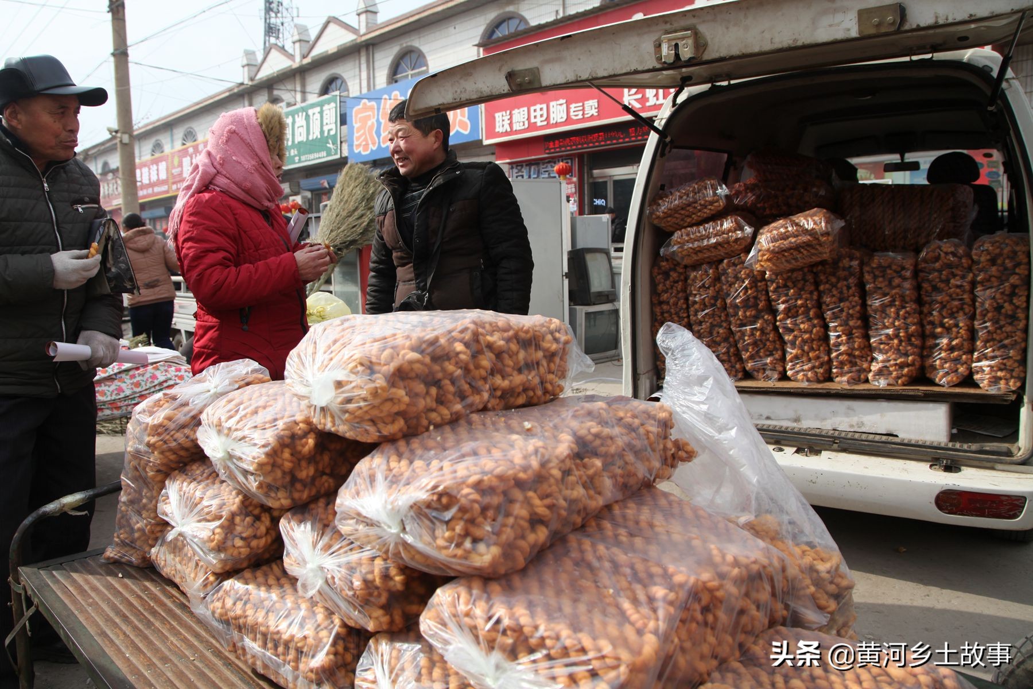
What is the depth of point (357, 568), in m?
1.335
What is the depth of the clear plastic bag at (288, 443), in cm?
153.7
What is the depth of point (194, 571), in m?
1.831
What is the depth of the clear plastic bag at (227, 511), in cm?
167.4
